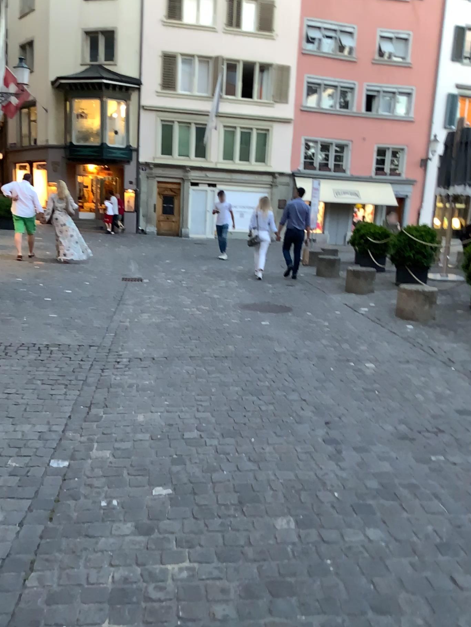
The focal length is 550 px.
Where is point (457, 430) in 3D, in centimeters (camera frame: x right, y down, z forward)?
(142, 75, 350)

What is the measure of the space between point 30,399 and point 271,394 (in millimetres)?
1655

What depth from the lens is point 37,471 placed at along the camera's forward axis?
2.71m

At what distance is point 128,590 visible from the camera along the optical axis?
6.21ft

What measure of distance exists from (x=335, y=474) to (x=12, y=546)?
1.53m

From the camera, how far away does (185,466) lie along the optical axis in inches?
111

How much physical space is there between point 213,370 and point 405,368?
174cm

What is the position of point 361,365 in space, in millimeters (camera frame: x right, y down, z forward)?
(1118, 465, 4863)

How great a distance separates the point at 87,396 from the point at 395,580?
2.41 meters

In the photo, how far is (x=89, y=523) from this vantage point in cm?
229

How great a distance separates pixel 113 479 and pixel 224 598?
3.23ft

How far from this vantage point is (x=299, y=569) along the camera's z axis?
2037mm

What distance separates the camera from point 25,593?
6.16 feet

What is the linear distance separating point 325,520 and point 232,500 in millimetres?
426

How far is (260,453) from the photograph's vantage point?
9.82ft

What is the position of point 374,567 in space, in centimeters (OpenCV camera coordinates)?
(53, 96, 208)

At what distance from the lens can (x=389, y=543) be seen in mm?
2229

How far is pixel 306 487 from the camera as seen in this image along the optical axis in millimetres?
2650
